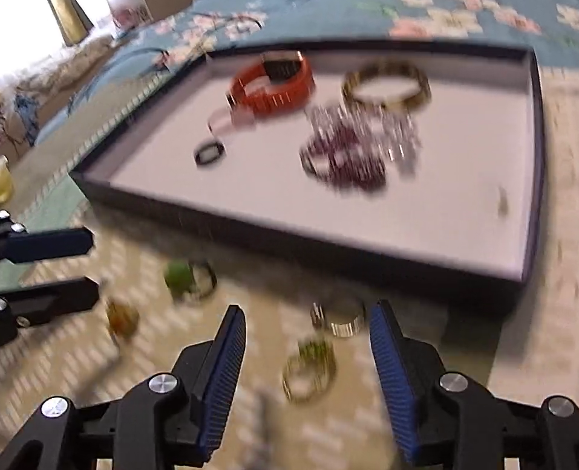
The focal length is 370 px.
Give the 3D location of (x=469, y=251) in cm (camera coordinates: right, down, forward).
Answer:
(7.8, 0.7, 15.0)

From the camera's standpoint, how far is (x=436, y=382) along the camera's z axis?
0.078 m

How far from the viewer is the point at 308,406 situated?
12.9cm

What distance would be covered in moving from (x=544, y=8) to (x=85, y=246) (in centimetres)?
81.8

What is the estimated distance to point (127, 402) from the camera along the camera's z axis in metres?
0.072

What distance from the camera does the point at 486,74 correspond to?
214 millimetres

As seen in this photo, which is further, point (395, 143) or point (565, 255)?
point (395, 143)

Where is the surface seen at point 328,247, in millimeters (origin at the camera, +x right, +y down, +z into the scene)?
(15, 5, 143)

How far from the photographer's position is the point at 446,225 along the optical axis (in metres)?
0.161

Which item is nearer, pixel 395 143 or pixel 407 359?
pixel 407 359

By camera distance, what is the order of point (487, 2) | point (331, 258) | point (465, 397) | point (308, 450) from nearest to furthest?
point (465, 397)
point (308, 450)
point (331, 258)
point (487, 2)

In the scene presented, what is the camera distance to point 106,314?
18.9cm

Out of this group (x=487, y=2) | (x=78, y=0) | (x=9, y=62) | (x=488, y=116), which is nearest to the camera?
(x=488, y=116)

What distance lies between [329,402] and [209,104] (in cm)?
26.8

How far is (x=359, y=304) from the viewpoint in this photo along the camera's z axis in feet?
0.496

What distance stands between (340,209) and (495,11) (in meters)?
0.552

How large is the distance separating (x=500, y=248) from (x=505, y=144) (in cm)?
7.6

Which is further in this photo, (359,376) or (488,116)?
(488,116)

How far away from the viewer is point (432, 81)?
0.238 meters

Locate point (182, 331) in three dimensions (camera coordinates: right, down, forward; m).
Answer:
(-0.051, 0.046, 0.168)

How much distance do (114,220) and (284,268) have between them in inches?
5.54

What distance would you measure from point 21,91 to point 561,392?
8.188ft

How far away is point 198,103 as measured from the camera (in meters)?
0.319
